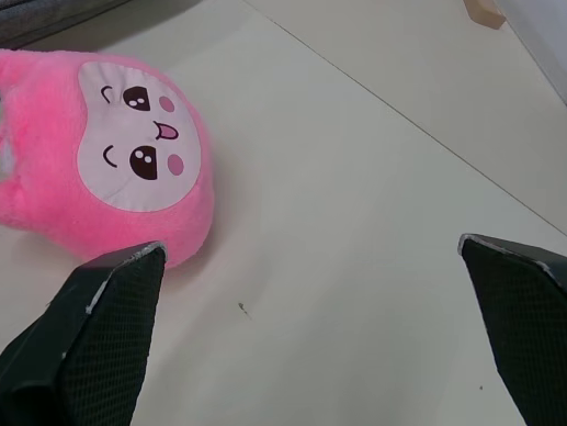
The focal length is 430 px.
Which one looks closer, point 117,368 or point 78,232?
point 117,368

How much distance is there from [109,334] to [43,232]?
0.328 feet

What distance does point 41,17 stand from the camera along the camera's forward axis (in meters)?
0.199

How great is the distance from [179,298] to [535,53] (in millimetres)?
421

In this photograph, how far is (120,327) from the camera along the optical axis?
0.240ft

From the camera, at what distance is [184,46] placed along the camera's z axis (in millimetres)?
261

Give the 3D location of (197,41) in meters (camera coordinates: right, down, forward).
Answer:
(-0.053, -0.106, 0.269)

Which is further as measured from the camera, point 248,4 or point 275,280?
point 248,4

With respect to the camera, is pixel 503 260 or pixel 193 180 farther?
pixel 193 180

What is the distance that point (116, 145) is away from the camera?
156 mm

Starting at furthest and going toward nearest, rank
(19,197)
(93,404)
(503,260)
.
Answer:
(19,197)
(503,260)
(93,404)

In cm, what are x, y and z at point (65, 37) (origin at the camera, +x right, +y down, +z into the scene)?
(-11.5, -9.2, 22.8)

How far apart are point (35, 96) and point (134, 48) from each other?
0.106 m

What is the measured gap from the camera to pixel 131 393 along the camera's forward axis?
7.8 cm

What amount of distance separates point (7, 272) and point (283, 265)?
11.6cm

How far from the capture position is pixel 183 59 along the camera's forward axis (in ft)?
0.838

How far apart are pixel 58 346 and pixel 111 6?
24.1cm

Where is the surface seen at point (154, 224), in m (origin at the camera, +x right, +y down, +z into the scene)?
(-0.047, 0.004, 0.157)

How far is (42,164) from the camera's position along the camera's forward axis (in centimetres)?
14.4

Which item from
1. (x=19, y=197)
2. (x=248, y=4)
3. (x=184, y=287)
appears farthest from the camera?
(x=248, y=4)

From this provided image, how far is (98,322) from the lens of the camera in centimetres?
6.5

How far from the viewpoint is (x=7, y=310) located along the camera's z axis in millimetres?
158

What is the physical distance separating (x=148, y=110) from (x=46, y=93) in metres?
0.036
